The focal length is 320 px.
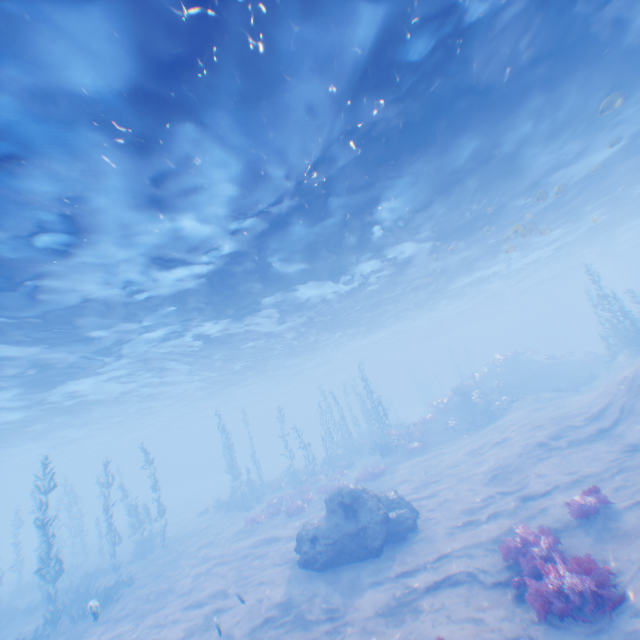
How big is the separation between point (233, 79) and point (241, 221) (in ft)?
16.7

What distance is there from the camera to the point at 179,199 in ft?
31.9

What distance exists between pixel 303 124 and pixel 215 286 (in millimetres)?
9237

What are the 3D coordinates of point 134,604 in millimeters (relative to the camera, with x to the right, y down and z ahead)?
(-8741, 13405, 15078)

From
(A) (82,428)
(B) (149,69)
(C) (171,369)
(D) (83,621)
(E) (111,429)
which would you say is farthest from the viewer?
(E) (111,429)

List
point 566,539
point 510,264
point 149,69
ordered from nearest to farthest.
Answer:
1. point 149,69
2. point 566,539
3. point 510,264

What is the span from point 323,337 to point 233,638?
27.0 meters

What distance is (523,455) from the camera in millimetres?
14414

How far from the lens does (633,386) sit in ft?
44.9

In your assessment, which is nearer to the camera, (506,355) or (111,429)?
(506,355)

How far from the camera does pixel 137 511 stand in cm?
2389

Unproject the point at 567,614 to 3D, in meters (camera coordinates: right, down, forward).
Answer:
(4.96, 5.91, 6.42)

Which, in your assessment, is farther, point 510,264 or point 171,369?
point 510,264

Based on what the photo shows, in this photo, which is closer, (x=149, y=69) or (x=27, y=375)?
(x=149, y=69)

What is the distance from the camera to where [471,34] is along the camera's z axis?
790cm

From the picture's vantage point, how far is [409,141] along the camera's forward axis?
10727mm

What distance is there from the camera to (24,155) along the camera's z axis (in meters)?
7.05

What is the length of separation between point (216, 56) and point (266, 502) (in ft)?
90.3

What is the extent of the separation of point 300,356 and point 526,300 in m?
56.6

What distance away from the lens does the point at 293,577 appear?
12234 millimetres

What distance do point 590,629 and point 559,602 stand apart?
0.53 meters

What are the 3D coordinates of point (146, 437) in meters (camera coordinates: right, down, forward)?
(-39.58, 26.80, 73.00)

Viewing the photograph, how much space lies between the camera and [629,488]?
9.02 m
